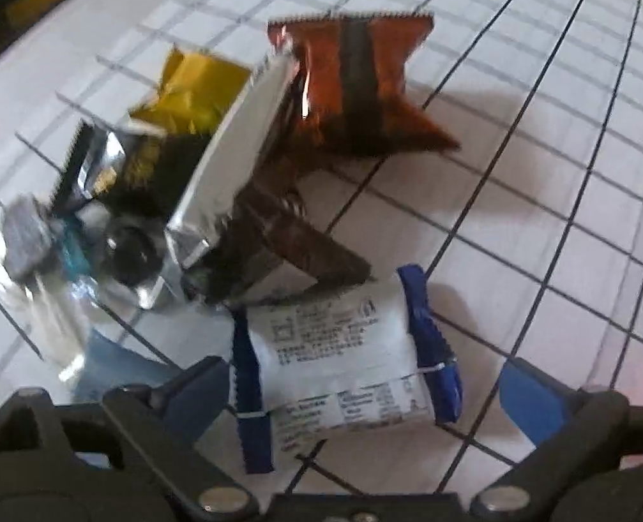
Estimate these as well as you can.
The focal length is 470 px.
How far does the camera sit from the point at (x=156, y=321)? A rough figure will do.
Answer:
20 cm
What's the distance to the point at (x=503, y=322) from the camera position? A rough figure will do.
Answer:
19 cm
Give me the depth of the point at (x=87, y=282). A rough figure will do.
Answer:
20 cm
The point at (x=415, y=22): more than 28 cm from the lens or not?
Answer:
No
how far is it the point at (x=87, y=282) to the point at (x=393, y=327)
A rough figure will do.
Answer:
14 cm
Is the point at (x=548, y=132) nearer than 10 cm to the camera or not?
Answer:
No
